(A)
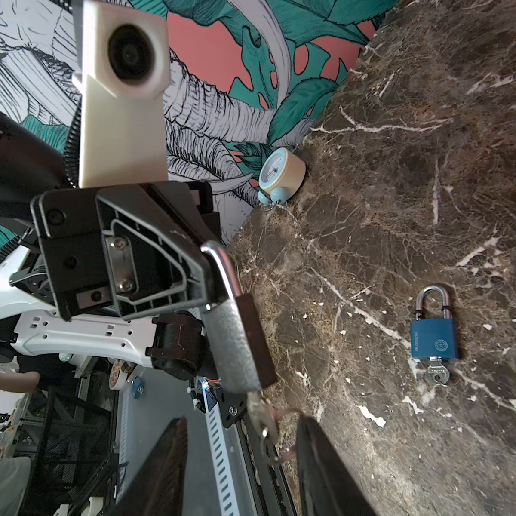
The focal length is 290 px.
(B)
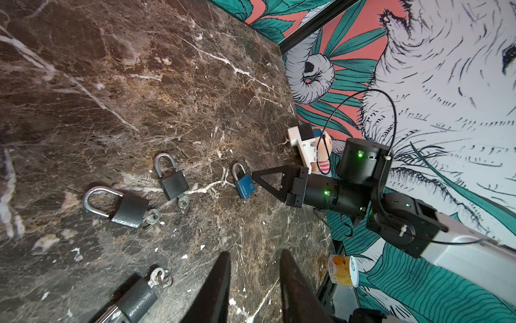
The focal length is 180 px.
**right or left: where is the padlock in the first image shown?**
Right

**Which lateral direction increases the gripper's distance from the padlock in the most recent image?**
Right

